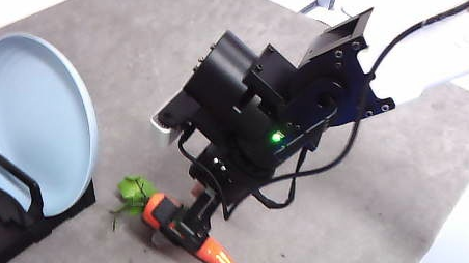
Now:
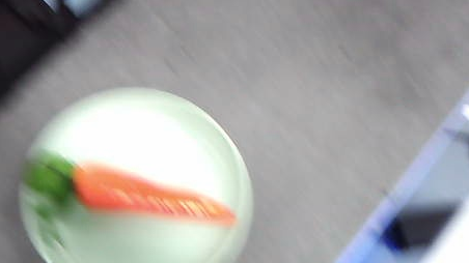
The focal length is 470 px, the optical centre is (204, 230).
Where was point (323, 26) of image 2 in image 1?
[264, 233]
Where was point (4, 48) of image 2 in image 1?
out of view
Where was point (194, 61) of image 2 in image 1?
[152, 260]
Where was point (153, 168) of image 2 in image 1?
out of view
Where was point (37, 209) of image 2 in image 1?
out of view
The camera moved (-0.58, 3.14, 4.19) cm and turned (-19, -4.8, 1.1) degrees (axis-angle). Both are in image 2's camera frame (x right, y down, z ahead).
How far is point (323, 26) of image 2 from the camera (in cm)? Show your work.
Match in image 1: (264, 233)
Lens distortion: small
Corrected for the turn = (264, 233) rotated by (19, 4.8, -1.1) degrees = (308, 69)
Disparity in y = 69 − 26 = 43 px
Pixels from centre = 69 − 230 = -161 px
Depth = (focal length × move down − pixels from centre × move ahead) ÷ disparity = (470 × 3.14 − (-161) × 4.19) ÷ 43 = (1475.8 − (-674.59)) ÷ 43 = 2150.39 ÷ 43 = 50.0 cm
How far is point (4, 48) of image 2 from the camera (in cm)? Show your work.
Match in image 1: out of view, so can't triangulate
Depth ≈ 49.9 cm
